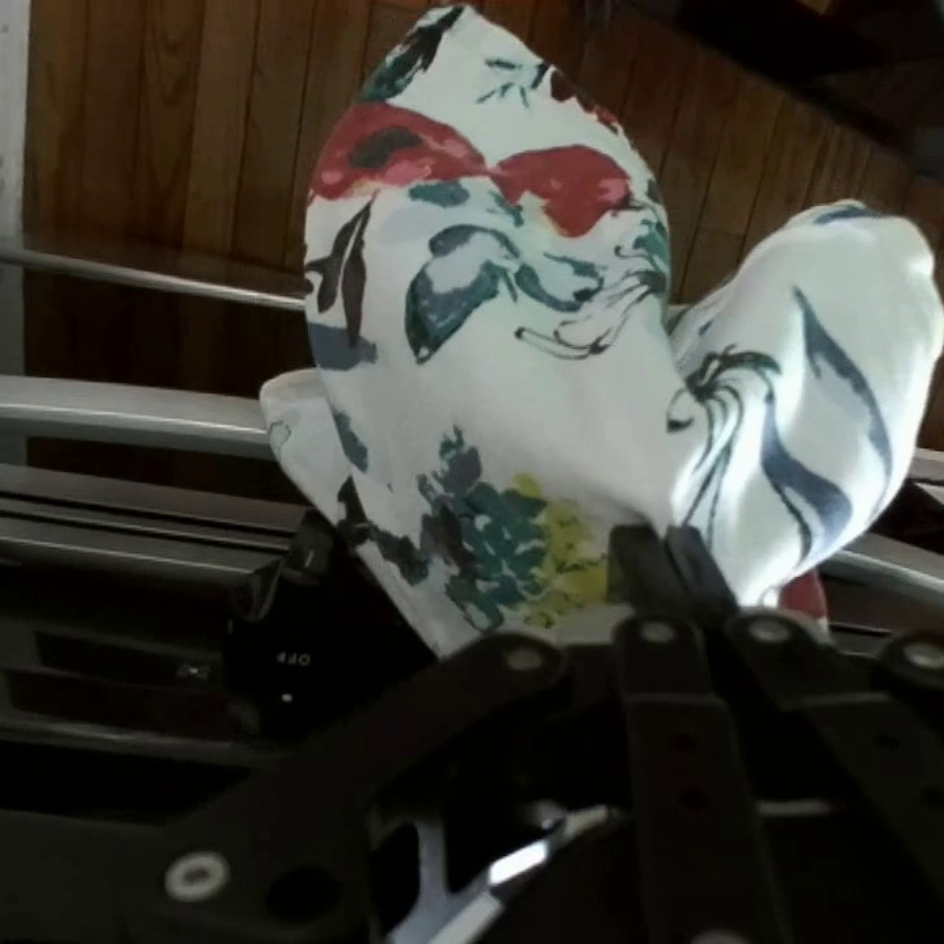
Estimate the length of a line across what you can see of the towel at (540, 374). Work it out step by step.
Physical size: about 11.3 cm
Opposite edges: (304, 260), (865, 531)
Apparent size = sqrt((865 - 304)^2 + (531 - 260)^2) = 623 px
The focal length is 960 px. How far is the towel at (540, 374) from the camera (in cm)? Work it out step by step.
Depth = focal length * physical size / apparent size = 960 * 11.3 / 623 = 17.4 cm
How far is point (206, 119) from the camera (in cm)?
102.7
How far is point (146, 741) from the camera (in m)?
0.251
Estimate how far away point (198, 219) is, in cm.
106.2
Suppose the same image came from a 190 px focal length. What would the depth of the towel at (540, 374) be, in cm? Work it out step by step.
Depth = focal length * physical size / apparent size = 190 * 11.3 / 623 = 3.4 cm
